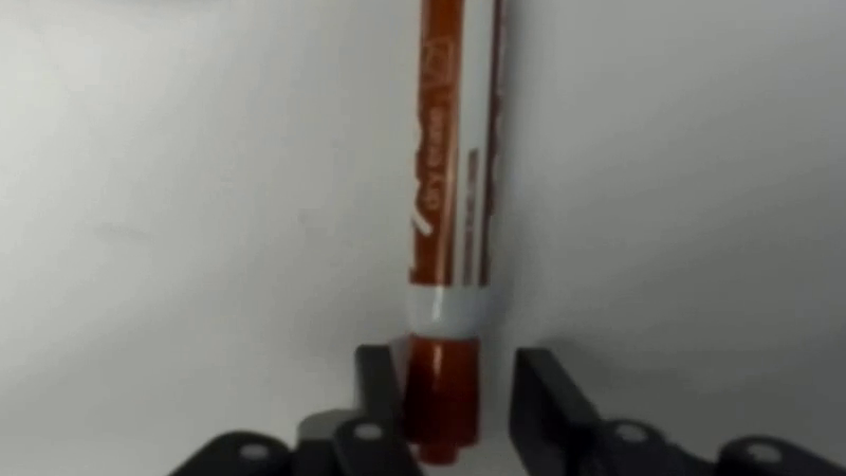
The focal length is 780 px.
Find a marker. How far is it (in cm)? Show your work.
Location: (443, 233)
Opposite edges: (415, 193), (492, 197)
Apparent size = √((492 − 415)² + (197 − 193)²) = 77 px
Real size ≈ 1.6 cm
Depth = focal length × real size ÷ apparent size = 780 × 1.6 ÷ 77 = 16.2 cm
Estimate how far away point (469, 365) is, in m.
0.168
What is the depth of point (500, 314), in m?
0.180
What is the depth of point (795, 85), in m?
0.173
